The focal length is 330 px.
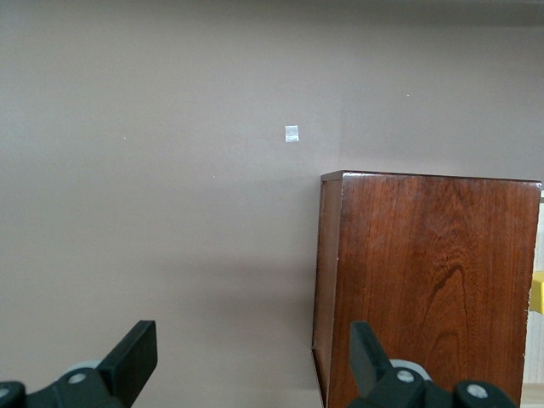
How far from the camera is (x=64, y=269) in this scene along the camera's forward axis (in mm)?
629

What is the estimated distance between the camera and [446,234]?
418 mm

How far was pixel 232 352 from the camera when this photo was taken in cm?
63.9

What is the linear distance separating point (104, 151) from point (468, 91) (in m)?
0.69

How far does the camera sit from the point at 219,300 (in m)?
0.63

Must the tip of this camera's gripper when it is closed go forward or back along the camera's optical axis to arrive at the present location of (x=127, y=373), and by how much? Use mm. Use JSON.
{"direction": "back", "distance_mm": 42}

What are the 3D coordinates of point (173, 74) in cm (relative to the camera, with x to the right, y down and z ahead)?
(-18.7, -24.7, 60.7)

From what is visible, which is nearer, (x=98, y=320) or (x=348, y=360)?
(x=348, y=360)

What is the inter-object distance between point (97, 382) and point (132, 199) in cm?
56.1

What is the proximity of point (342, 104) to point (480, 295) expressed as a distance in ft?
1.26

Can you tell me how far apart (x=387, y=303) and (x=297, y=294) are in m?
0.24

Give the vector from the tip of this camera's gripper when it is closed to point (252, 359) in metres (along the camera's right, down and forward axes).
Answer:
(-0.034, 0.233, 0.475)

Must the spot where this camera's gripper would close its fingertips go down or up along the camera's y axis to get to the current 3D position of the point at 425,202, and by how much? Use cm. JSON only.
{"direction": "up", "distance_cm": 6.9}

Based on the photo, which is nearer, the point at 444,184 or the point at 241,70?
the point at 444,184

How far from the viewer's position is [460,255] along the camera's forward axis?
16.54 inches

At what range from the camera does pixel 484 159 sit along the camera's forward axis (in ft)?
2.04

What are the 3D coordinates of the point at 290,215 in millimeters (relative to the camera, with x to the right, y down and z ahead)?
(29, 15, 625)

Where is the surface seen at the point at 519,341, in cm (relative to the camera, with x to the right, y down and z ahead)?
(32.1, 17.5, 42.8)

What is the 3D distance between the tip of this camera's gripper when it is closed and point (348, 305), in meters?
0.29

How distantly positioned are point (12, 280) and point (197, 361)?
39.0cm

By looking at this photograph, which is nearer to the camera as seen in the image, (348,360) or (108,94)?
(348,360)

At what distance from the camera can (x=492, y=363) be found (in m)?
0.43

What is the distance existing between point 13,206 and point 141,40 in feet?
1.30

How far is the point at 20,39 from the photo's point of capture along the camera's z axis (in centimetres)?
60.1

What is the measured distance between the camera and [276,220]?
62.6cm
